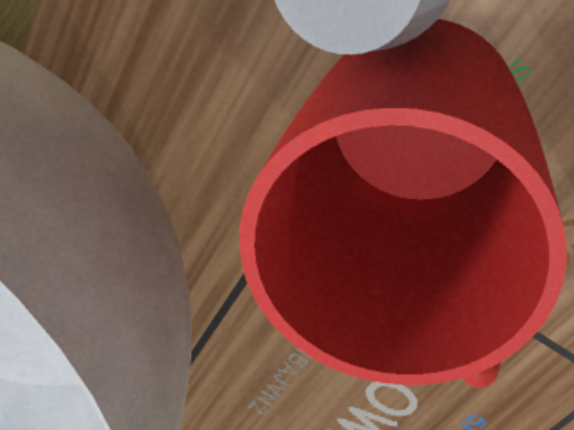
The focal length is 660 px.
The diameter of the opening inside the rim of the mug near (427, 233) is 7.1 cm.
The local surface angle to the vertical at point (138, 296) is 7 deg.
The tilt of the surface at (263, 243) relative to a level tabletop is 90 deg.
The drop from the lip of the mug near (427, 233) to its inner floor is 9.5 cm.
